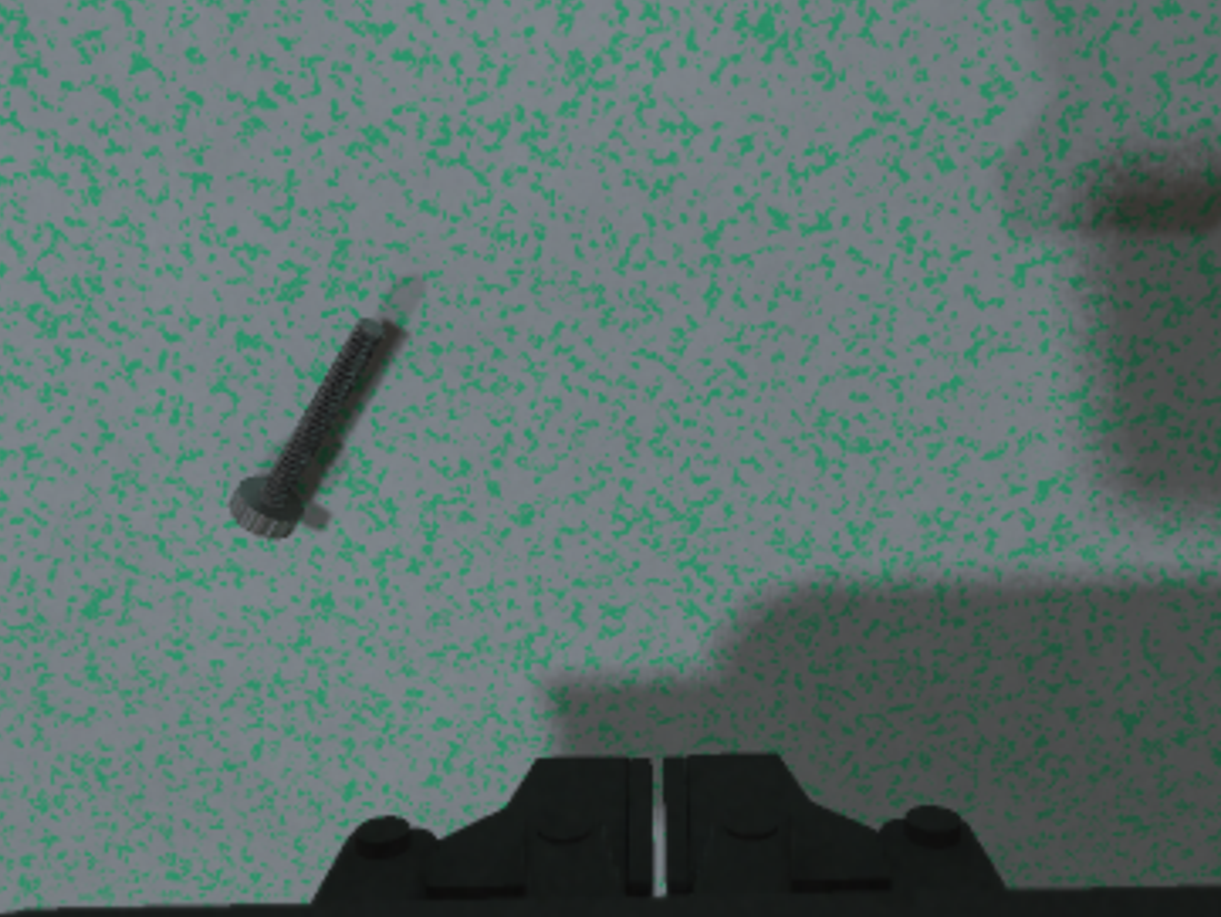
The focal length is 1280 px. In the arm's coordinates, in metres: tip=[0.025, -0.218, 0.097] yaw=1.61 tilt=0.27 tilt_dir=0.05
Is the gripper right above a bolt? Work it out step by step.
Bolt: at (275, 492)
Spot straight below the gripper: (652, 517)
Error right in the image ≈ -0.051 m
Error up in the image ≈ 0.008 m
Image right, in the arm's axes = (cos(yaw), sin(yaw)) = (cos(1.61), sin(1.61)) = (-0.039, 0.999)
Image up, in the arm's axes = (-sin(yaw), cos(yaw)) = (-0.999, -0.039)
Move = error right * image right + error up * image up = -0.051 * (-0.039, 0.999) + 0.008 * (-0.999, -0.039) = (-0.006, -0.051) m
Goal = tip + move = (0.025, -0.218) + (-0.006, -0.051) = (0.019, -0.269) m
Distance to move = sqrt((-0.006)^2 + (-0.051)^2) = 0.051 m
Lined up (within 0.02 m)? 0.051 >= 0.02, so no
